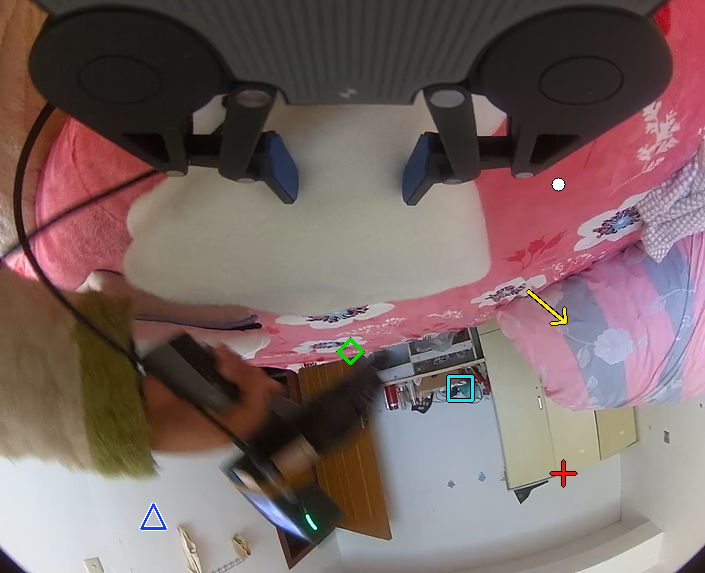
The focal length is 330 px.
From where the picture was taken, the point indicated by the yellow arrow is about 0.78 m away.
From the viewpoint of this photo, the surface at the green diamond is 1.34 m away.
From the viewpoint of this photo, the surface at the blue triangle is 1.09 m away.
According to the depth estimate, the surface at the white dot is 0.32 m from the camera.
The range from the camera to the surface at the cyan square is 2.34 m.
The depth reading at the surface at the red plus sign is 1.61 m.
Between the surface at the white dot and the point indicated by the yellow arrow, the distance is 0.64 m.
